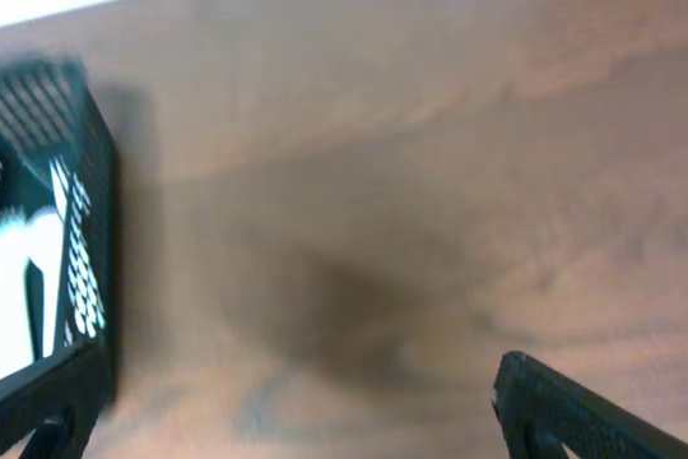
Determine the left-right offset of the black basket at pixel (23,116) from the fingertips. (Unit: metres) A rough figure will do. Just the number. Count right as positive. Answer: -0.25
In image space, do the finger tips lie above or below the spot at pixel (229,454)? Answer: above
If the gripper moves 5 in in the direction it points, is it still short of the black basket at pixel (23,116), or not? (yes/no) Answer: yes
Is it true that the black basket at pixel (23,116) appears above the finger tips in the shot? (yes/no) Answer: yes
